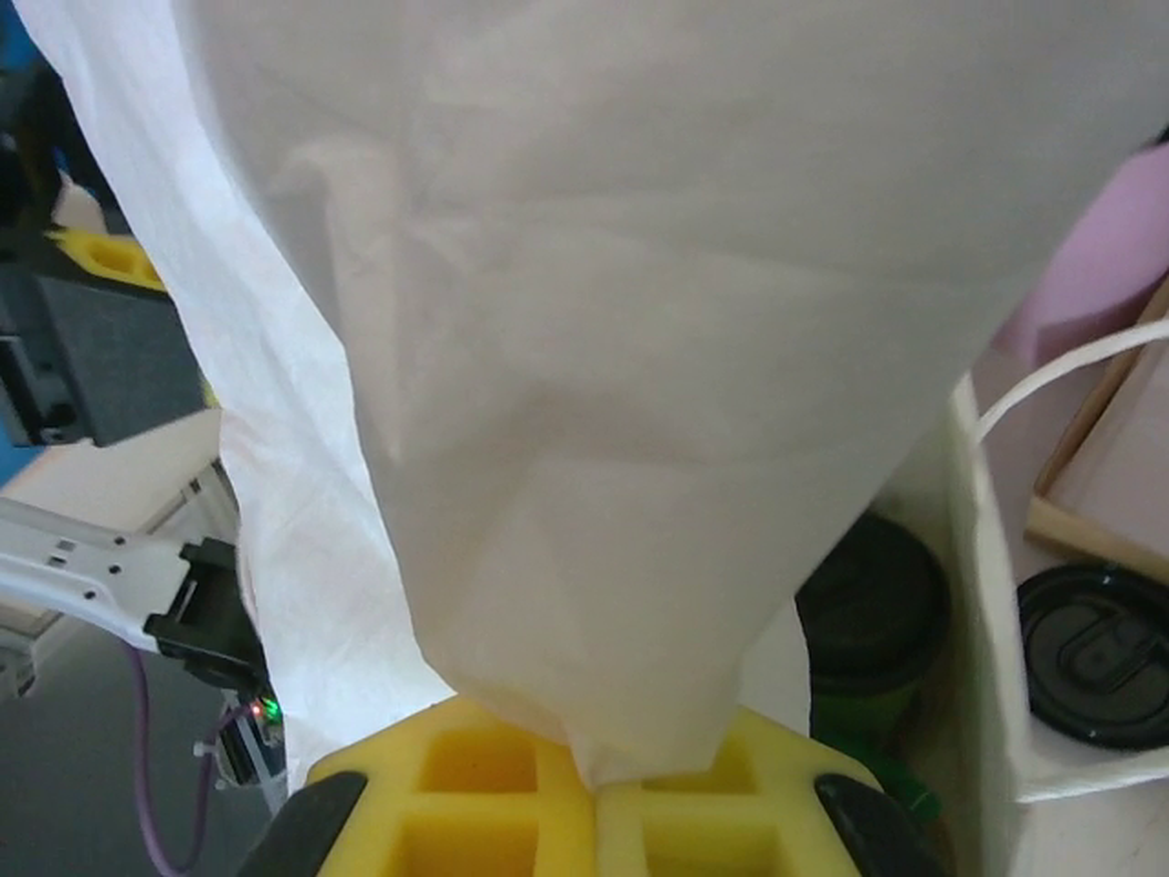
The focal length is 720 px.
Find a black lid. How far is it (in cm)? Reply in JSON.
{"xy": [1093, 622], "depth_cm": 36.5}
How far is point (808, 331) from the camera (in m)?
0.053
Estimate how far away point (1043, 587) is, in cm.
37.0
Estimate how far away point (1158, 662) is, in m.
0.347
